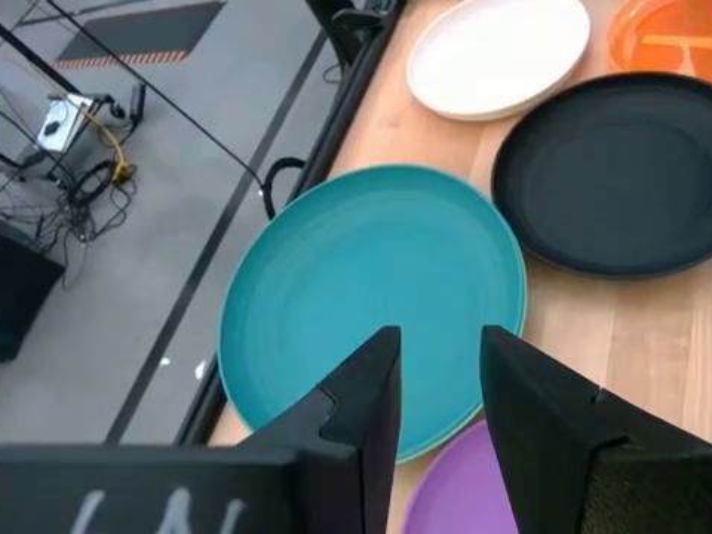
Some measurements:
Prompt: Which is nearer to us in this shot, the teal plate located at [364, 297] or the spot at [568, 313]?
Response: Closer: the spot at [568, 313]

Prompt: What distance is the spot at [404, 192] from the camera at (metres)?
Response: 0.425 m.

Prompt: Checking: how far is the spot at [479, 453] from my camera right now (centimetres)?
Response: The depth is 30.9 cm.

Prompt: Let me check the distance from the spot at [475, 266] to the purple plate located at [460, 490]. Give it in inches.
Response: That's roughly 6.3 in.

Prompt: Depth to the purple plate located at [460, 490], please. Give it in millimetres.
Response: That's 304 mm.

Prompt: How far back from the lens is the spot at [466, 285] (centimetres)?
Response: I'd say 36.6 cm.

